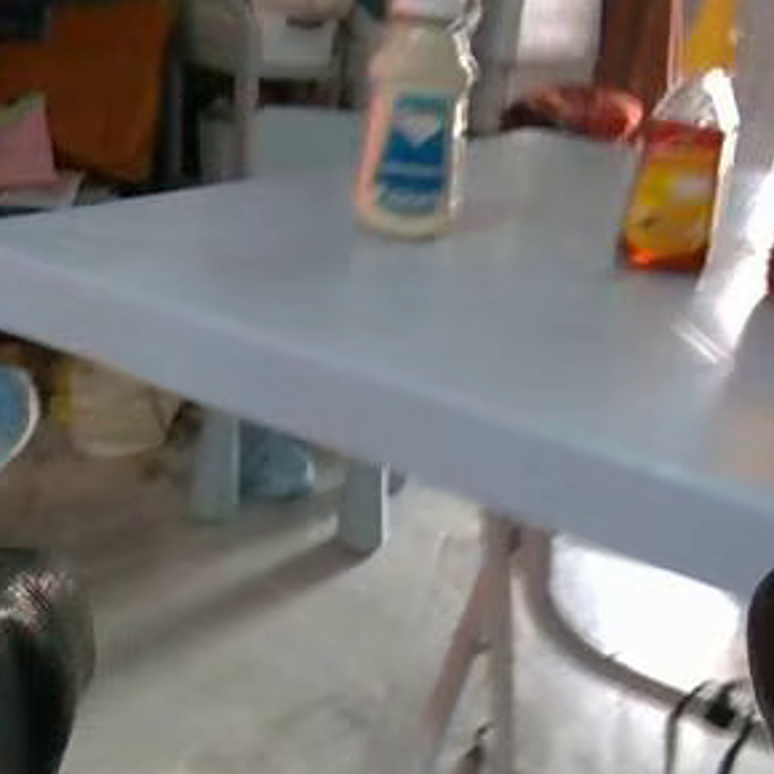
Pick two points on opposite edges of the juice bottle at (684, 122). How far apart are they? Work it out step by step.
True span ≈ 4.9 cm
Endpoints: (651, 115), (735, 133)
Apparent span = √((735 - 651)² + (133 - 115)²) = 86 px
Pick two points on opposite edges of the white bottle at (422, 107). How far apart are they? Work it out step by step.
True span ≈ 5.5 cm
Endpoints: (373, 101), (465, 113)
Apparent span = √((465 - 373)² + (113 - 101)²) = 93 px
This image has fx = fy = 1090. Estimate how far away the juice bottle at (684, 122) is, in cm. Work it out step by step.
Depth = focal length × true span / apparent span = 1090 × 4.9 / 86 = 62.1 cm
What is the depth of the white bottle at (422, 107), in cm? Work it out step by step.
Depth = focal length × true span / apparent span = 1090 × 5.5 / 93 = 64.5 cm
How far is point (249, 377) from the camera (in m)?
0.519
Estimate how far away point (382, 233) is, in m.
0.678
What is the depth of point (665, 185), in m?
0.649
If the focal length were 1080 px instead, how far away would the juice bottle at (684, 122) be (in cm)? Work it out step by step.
Depth = focal length × true span / apparent span = 1080 × 4.9 / 86 = 61.5 cm
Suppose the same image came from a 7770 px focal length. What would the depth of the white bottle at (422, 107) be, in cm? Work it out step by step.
Depth = focal length × true span / apparent span = 7770 × 5.5 / 93 = 459.5 cm
